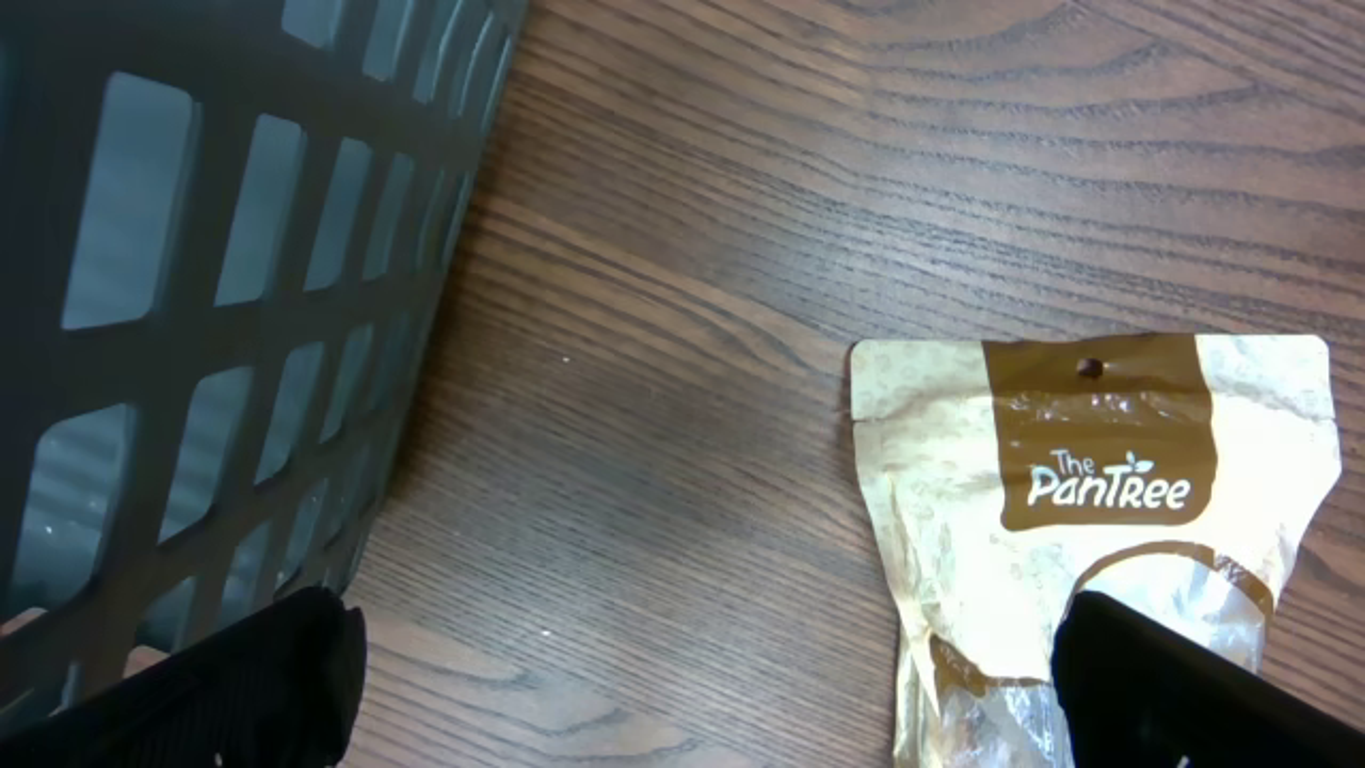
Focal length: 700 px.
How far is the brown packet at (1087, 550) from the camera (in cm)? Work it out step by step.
Actual size ≈ 14.0 cm
Edge pixels: (880, 555), (1298, 545)
Size in pixels = √((1298 - 880)² + (555 - 545)²) = 418 px
Distance = focal length · actual size / size in pixels = 700 · 14.0 / 418 = 23.4 cm
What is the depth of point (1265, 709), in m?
0.063
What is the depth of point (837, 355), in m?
0.237
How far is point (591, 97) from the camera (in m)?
0.226
